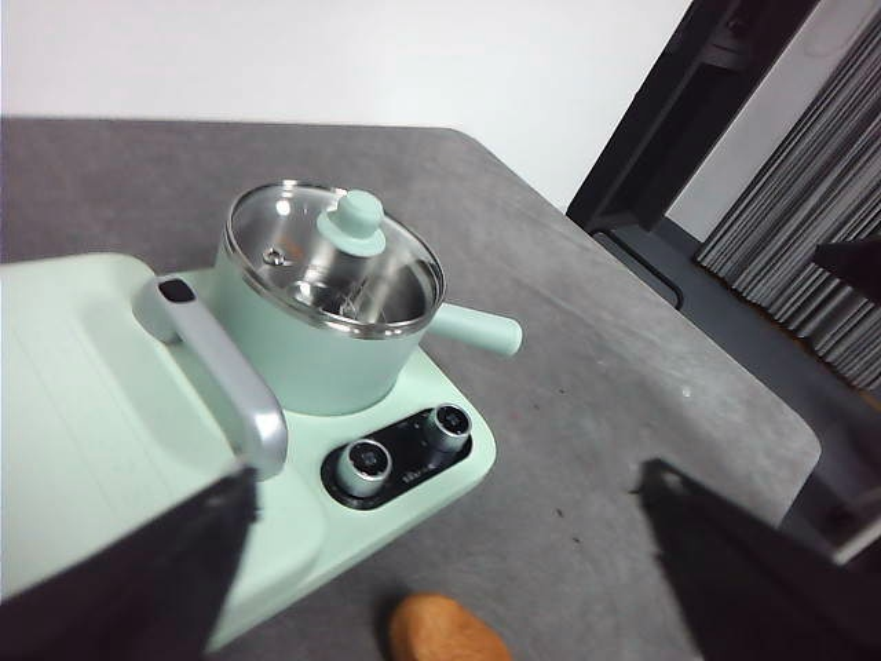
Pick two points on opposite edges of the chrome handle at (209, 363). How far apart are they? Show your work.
True span ≈ 13.5 cm
Edges: (149, 281), (283, 462)
Apparent span = √((283 − 149)² + (462 − 281)²) = 225 px
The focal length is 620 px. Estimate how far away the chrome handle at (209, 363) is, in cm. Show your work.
Depth = focal length × true span / apparent span = 620 × 13.5 / 225 = 37.2 cm
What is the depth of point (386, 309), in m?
0.479
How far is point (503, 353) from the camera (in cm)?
50.8
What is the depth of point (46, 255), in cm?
51.0
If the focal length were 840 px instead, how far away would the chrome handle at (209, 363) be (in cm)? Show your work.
Depth = focal length × true span / apparent span = 840 × 13.5 / 225 = 50.4 cm
